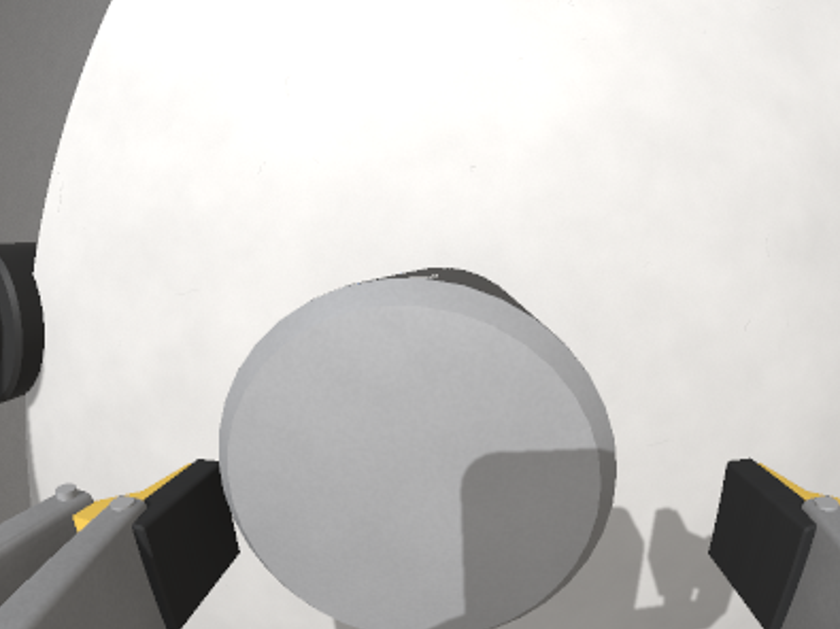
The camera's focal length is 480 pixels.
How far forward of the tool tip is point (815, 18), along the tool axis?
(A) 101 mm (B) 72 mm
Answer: (A)
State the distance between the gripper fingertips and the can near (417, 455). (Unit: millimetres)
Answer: 24 mm.
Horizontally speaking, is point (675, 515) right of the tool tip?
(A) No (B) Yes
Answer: (B)
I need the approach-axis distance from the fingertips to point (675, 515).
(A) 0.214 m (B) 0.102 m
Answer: (B)
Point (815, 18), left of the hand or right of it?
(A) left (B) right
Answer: (B)
